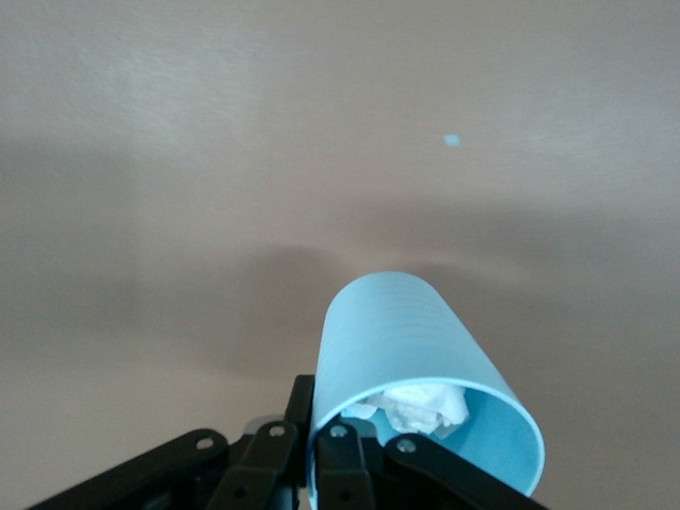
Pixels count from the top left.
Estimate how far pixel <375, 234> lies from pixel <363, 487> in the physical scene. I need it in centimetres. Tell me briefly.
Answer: 18.3 cm
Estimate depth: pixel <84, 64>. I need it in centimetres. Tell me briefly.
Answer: 23.4 cm or so.
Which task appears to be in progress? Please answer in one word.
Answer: Pouring
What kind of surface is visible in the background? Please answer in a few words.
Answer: A plain, smooth, greyish-beige surface
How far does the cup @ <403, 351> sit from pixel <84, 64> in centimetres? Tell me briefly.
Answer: About 24.3 cm.
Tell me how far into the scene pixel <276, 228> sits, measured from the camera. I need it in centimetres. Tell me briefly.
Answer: The depth is 25.8 cm.
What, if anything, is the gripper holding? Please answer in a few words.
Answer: A light blue cup
